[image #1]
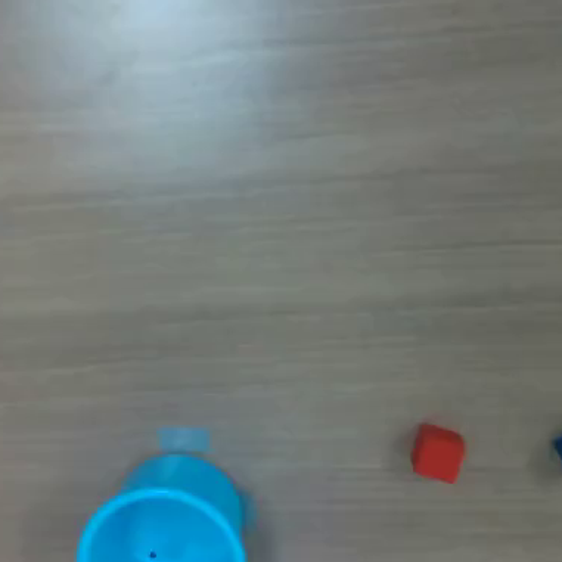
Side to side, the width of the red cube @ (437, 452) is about 0.032 m.
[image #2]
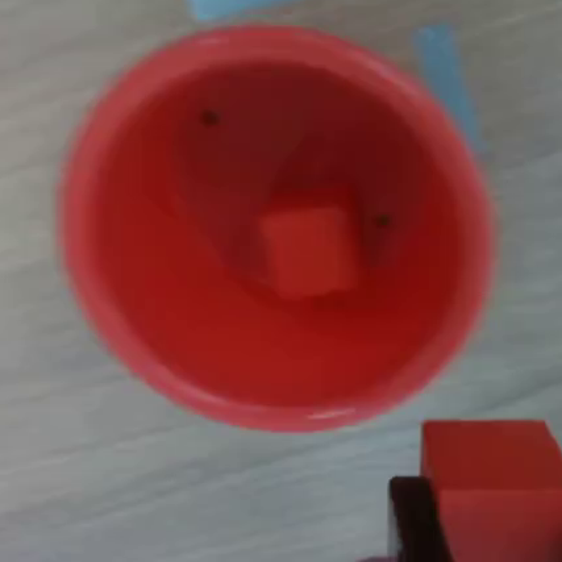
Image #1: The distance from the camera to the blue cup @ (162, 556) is 0.600 m.
